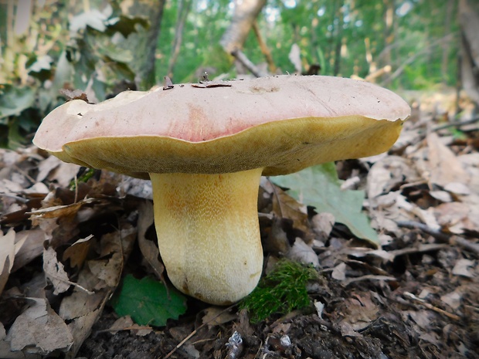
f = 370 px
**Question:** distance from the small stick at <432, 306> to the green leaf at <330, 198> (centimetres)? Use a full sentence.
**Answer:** The estimated distance from the green leaf at <330, 198> to the small stick at <432, 306> is 7.6 cm.

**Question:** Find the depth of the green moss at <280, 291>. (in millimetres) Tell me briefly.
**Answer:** The depth of the green moss at <280, 291> is 144 mm.

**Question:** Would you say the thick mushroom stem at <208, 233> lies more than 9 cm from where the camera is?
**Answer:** Yes

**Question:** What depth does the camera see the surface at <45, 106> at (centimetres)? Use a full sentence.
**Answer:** Looking through the camera, the surface at <45, 106> is about 28.7 cm away.

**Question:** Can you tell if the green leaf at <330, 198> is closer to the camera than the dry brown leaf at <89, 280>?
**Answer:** No

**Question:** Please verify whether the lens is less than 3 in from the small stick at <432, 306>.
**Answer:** No

